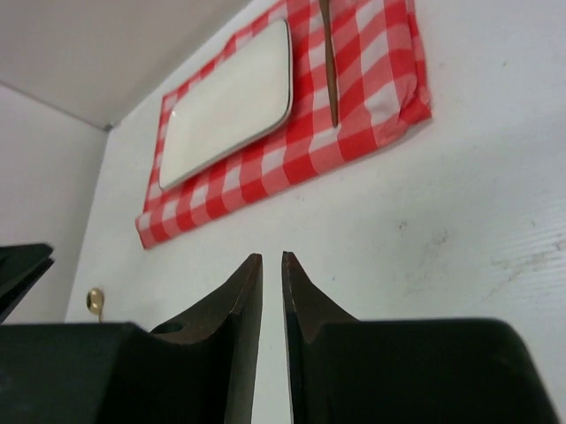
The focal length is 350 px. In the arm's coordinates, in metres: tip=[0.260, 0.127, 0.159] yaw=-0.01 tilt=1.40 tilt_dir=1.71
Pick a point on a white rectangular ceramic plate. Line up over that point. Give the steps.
White rectangular ceramic plate: at (242, 101)
Where the gripper would land: (415, 308)
Offset right in the picture ~ -0.158 m
Offset up in the picture ~ 0.276 m
Picture right, in the arm's axes = (cos(yaw), sin(yaw)) = (cos(-0.01), sin(-0.01)) = (1.000, -0.010)
Picture up, in the arm's axes = (-sin(yaw), cos(yaw)) = (0.010, 1.000)
Move = offset right * picture right + offset up * picture up = -0.158 * (1.000, -0.010) + 0.276 * (0.010, 1.000) = (-0.155, 0.278) m
New position = tip + move = (0.260, 0.127) + (-0.155, 0.278) = (0.105, 0.405) m
Distance to move = sqrt((-0.155)**2 + 0.278**2) = 0.318 m
Lined up before moving (within 0.02 m)? 0.318 >= 0.02, so no
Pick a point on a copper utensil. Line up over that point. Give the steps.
Copper utensil: at (334, 118)
Where the gripper would land: (415, 308)
Offset right in the picture ~ -0.033 m
Offset up in the picture ~ 0.176 m
Picture right, in the arm's axes = (cos(yaw), sin(yaw)) = (cos(-0.01), sin(-0.01)) = (1.000, -0.010)
Picture up, in the arm's axes = (-sin(yaw), cos(yaw)) = (0.010, 1.000)
Move = offset right * picture right + offset up * picture up = -0.033 * (1.000, -0.010) + 0.176 * (0.010, 1.000) = (-0.031, 0.176) m
New position = tip + move = (0.260, 0.127) + (-0.031, 0.176) = (0.229, 0.303) m
Distance to move = sqrt((-0.031)**2 + 0.176**2) = 0.179 m
Lined up before moving (within 0.02 m)? 0.179 >= 0.02, so no
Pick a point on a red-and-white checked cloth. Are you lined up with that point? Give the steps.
Red-and-white checked cloth: at (376, 40)
Where the gripper would land: (415, 308)
Offset right in the picture ~ 0.025 m (measured in the arm's xy plane; from this camera angle, the point appears left of the landing spot)
Offset up in the picture ~ 0.222 m
Picture right, in the arm's axes = (cos(yaw), sin(yaw)) = (cos(-0.01), sin(-0.01)) = (1.000, -0.010)
Picture up, in the arm's axes = (-sin(yaw), cos(yaw)) = (0.010, 1.000)
Move = offset right * picture right + offset up * picture up = 0.025 * (1.000, -0.010) + 0.222 * (0.010, 1.000) = (0.027, 0.222) m
New position = tip + move = (0.260, 0.127) + (0.027, 0.222) = (0.287, 0.349) m
Distance to move = sqrt(0.027**2 + 0.222**2) = 0.224 m
Lined up (within 0.02 m)? 0.224 >= 0.02, so no
